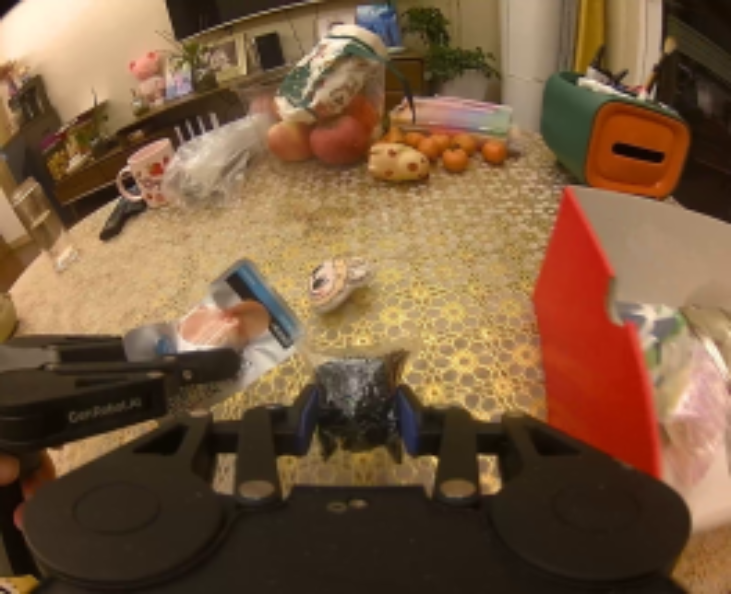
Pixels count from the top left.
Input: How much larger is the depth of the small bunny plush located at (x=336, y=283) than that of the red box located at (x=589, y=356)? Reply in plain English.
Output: It's 0.121m farther away.
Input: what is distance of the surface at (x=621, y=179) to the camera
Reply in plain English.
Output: It's 0.320m away.
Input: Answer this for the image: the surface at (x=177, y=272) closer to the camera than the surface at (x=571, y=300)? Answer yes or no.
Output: no
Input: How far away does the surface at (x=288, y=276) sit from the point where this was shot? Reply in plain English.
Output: 0.327m from the camera.
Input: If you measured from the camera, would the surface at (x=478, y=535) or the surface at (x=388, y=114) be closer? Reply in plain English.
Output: The surface at (x=478, y=535) is the nearer one.
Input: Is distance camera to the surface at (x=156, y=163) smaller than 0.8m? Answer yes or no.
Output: yes
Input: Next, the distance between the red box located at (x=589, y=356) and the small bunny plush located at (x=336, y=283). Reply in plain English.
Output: Looks like 0.191m.
